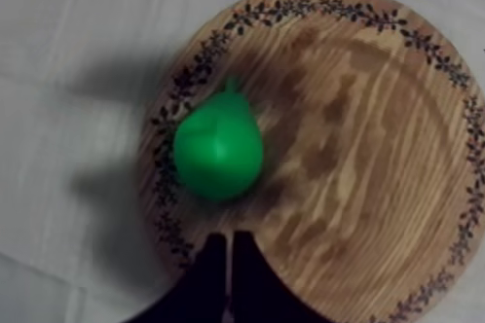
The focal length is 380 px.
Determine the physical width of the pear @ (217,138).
6.6 cm.
